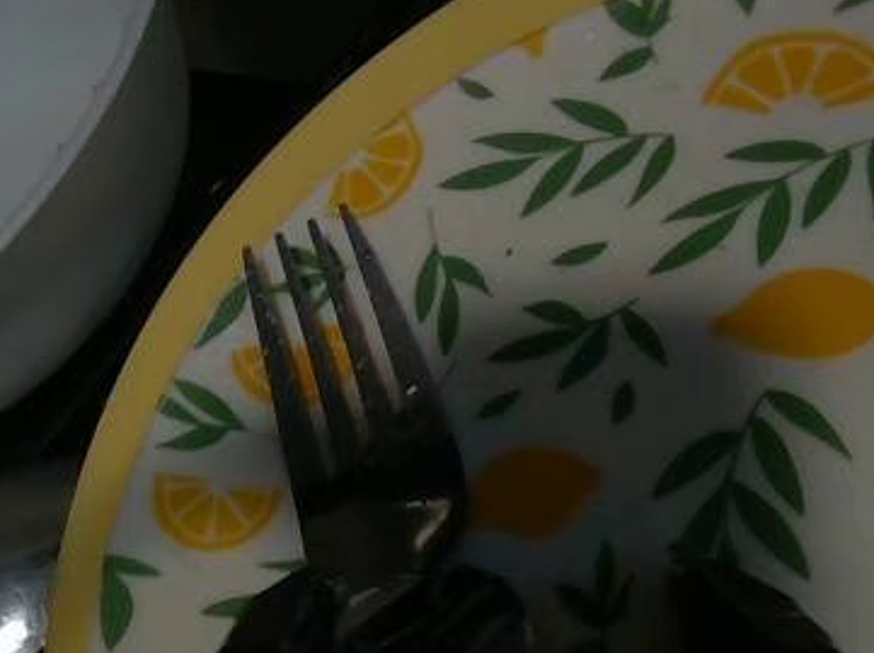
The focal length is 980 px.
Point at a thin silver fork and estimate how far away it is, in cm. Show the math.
Location: (381, 494)
Edges: (278, 417), (431, 383)
Span in pixels = sqrt((431 - 278)**2 + (417 - 383)**2) = 157 px
True span ~ 2.0 cm
Depth = focal length * true span / span in pixels = 980 * 2.0 / 157 = 12.5 cm
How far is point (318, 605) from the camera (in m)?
0.098
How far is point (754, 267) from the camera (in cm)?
12.0
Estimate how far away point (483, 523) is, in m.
0.117
